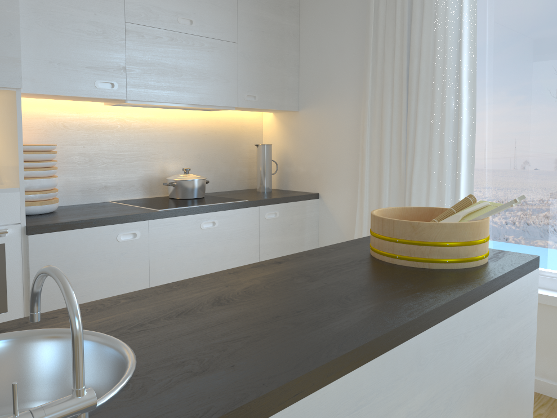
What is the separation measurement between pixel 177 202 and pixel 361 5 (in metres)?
1.76

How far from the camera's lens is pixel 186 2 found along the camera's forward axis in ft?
9.49

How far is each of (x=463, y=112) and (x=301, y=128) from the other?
1.27 metres

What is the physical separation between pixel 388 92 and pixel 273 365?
8.22 ft

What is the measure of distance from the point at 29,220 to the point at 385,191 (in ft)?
6.56

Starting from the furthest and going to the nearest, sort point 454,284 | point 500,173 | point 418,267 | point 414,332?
point 500,173 > point 418,267 > point 454,284 > point 414,332

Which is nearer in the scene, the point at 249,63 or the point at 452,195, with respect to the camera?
the point at 452,195

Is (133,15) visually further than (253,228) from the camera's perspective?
No

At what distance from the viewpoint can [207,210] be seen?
9.56 ft

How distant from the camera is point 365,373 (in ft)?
3.13

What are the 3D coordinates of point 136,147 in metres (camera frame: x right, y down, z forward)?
(-0.91, -0.39, 3.19)

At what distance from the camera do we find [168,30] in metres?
2.83

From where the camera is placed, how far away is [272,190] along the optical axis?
3852mm

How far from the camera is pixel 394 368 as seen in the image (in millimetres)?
1029

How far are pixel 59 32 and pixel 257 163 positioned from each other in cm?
169

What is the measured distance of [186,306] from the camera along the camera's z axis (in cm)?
115

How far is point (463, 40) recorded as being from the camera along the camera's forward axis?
2.70 m

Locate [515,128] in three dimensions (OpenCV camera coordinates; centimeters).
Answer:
(130, -45, 272)

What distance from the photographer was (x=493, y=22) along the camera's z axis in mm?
2732

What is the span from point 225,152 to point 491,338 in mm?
2642

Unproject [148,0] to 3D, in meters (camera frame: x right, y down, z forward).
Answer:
(-0.73, -1.16, 2.72)

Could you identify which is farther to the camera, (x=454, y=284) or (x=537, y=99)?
(x=537, y=99)

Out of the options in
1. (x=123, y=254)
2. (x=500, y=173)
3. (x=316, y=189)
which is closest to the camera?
(x=123, y=254)
